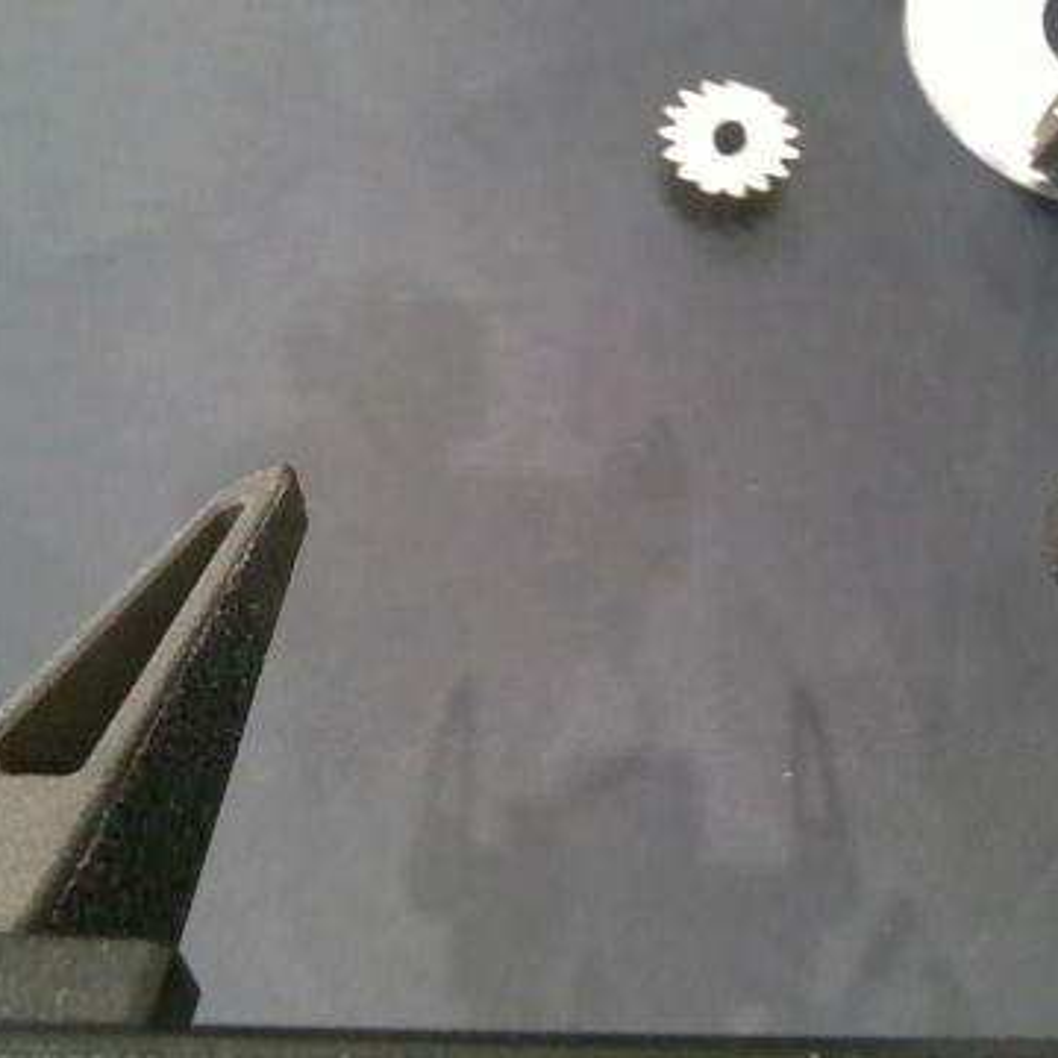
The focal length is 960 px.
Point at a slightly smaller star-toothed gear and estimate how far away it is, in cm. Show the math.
Position in the image: (727, 133)
Edge pixels: (679, 93), (775, 188)
Size in pixels = sqrt((775 - 679)**2 + (188 - 93)**2) = 135 px
True size ~ 4.5 cm
Depth = focal length * true size / size in pixels = 960 * 4.5 / 135 = 32.0 cm
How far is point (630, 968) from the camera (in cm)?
28.2
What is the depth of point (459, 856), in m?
0.29
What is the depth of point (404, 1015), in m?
0.28
